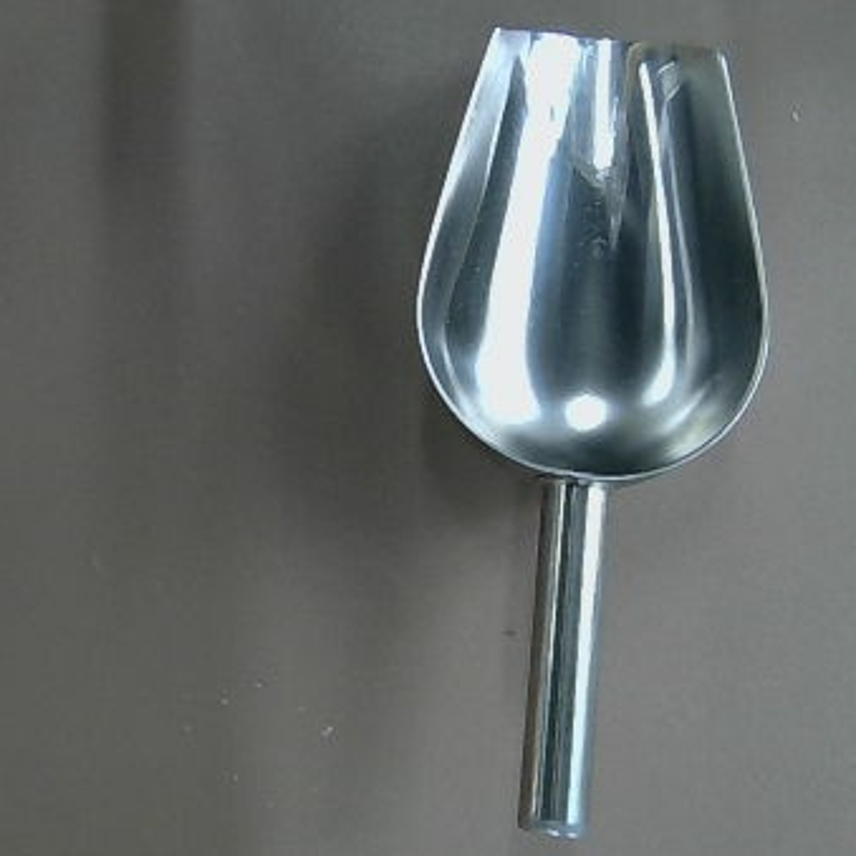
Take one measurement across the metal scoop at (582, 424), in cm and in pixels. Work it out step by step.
True size ~ 23.3 cm
Edges: (542, 832), (620, 41)
Size in pixels = sqrt((620 - 542)**2 + (832 - 41)**2) = 795 px
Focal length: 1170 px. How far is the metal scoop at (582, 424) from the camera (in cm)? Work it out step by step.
Depth = focal length * true size / size in pixels = 1170 * 23.3 / 795 = 34.3 cm
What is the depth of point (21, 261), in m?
0.367
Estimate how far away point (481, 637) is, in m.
0.359
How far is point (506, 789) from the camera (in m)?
0.357
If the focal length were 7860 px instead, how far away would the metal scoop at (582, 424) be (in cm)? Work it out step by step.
Depth = focal length * true size / size in pixels = 7860 * 23.3 / 795 = 230.4 cm
